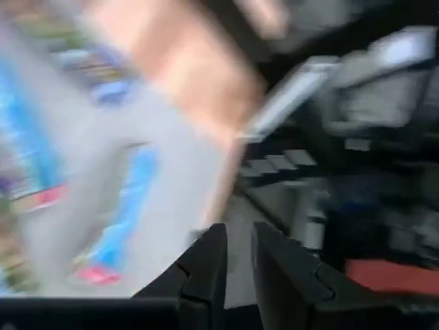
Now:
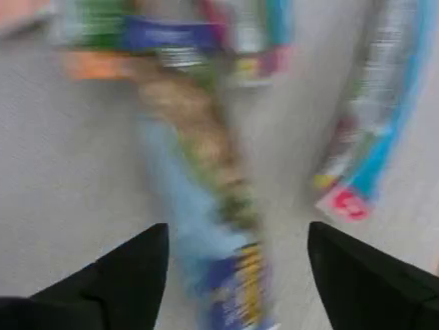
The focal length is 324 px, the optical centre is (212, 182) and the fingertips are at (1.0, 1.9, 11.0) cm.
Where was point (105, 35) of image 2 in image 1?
out of view
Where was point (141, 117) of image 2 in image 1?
out of view
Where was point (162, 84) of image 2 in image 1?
out of view
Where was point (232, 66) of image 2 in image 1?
[19, 200]
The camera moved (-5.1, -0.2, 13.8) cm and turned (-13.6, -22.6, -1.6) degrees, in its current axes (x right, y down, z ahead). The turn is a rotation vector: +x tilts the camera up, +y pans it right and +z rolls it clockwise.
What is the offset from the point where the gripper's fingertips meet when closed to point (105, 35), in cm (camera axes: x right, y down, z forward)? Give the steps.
Same point in image 1: out of view, so can't triangulate
Depth ≈ 10.5 cm
Right of the camera = (x - centre x) × depth / focal length = (105 - 212) × 10.5 / 324 = -3.5 cm
Down from the camera = (y - centre y) × depth / focal length = (35 - 182) × 10.5 / 324 = -4.8 cm
From the fingertips = (right, down, depth) - fingertips = (-3.5, -4.8, 10.5) - (1.0, 1.9, 11.0) = (-4.5, -6.7, -0.5) cm
Is that point where the fingertips would close? no
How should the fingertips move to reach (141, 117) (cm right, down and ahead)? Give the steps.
Same point in image 1: out of view, so can't triangulate
Depth ≈ 13.2 cm
Right of the camera = (x - centre x) × depth / focal length = (141 - 212) × 13.2 / 324 = -2.9 cm
Down from the camera = (y - centre y) × depth / focal length = (117 - 182) × 13.2 / 324 = -2.6 cm
From the fingertips = (right, down, depth) - fingertips = (-2.9, -2.6, 13.2) - (1.0, 1.9, 11.0) = (-3.9, -4.5, 2.2) cm
Is that point where the fingertips would close? no
